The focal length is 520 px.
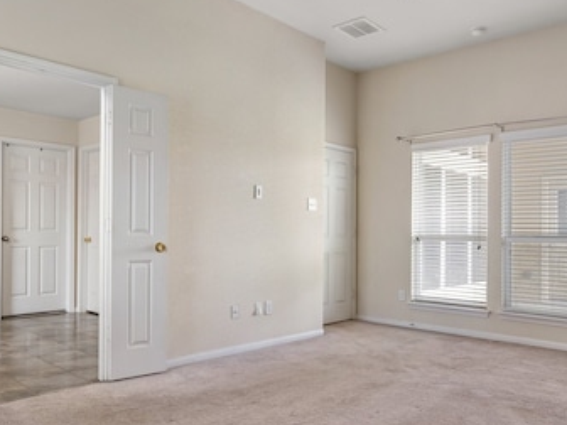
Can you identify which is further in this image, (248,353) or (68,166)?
(68,166)

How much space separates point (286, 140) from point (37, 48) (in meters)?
2.39

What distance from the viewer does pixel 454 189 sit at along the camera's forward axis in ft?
18.8

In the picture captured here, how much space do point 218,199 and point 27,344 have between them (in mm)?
2456

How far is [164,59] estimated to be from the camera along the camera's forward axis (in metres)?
4.44

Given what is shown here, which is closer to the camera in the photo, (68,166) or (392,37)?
(392,37)

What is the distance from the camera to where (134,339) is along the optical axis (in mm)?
4074

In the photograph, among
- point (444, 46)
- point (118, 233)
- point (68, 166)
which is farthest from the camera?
point (68, 166)

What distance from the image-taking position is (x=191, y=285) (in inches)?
179

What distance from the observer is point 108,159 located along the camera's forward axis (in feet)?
13.3

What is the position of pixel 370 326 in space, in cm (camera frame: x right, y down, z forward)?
(106, 137, 617)

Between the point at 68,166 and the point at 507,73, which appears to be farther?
the point at 68,166

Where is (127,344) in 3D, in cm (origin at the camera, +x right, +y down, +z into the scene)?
(-116, 100, 404)

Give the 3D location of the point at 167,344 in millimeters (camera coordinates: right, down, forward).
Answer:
(-929, 1086, 4340)

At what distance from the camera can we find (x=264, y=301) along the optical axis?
5.11 meters

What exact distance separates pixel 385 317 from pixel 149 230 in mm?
3330

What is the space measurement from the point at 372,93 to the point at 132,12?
3290 mm

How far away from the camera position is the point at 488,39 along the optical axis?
213 inches

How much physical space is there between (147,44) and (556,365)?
4.32 meters

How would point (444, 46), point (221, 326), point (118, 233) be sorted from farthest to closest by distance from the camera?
point (444, 46) > point (221, 326) > point (118, 233)

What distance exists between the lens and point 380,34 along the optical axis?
541cm

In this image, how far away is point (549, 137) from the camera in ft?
16.3

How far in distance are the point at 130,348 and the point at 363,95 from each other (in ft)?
14.0
